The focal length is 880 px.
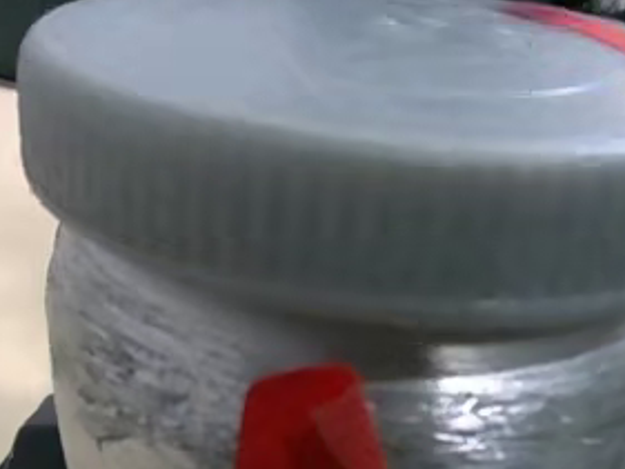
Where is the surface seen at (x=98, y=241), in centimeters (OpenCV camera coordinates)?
(-1.4, 0.0, 5.6)

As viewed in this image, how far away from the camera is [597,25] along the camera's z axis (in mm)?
78

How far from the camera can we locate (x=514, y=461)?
0.054 meters

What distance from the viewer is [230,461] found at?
0.178ft

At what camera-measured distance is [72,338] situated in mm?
59

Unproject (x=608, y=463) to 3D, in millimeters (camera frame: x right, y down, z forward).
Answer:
(19, 15, 57)

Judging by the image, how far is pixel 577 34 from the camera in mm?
75

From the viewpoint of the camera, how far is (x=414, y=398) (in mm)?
53

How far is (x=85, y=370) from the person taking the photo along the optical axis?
5.8cm

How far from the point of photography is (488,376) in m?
0.054

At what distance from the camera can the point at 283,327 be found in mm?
53

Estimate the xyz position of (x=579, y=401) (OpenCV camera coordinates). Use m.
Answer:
(0.017, 0.011, 0.056)
